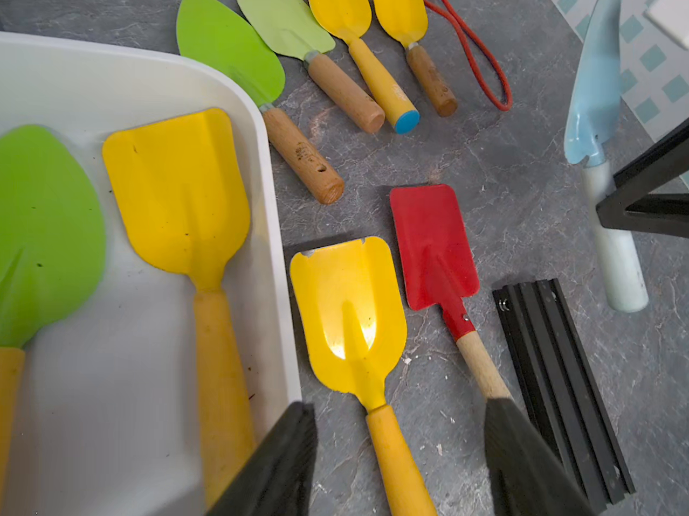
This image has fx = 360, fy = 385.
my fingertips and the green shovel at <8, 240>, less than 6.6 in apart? No
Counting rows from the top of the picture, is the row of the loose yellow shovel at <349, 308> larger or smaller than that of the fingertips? Smaller
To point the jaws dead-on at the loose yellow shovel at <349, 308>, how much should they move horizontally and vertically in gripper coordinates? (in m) Left by 0.030 m, then down by 0.068 m
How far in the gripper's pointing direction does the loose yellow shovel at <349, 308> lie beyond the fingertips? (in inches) 4.9 in
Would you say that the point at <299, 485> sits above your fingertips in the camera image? No
